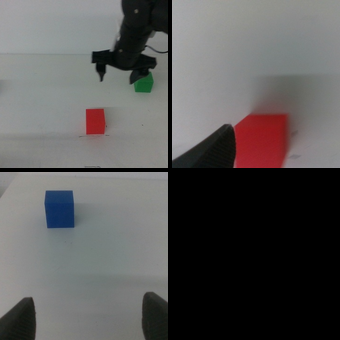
- end effector tip to the red cube near (262, 139) distance: 8.0 centimeters.
